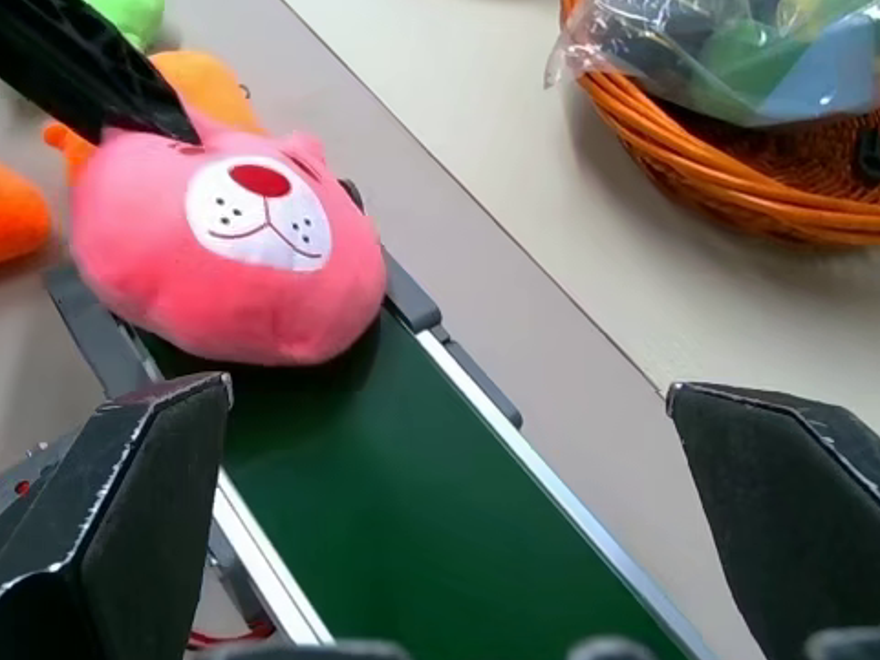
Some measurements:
Prompt: How wide is the plush at (224, 244) from the gripper's point of view (millimeters)? Digits only.
Response: 94

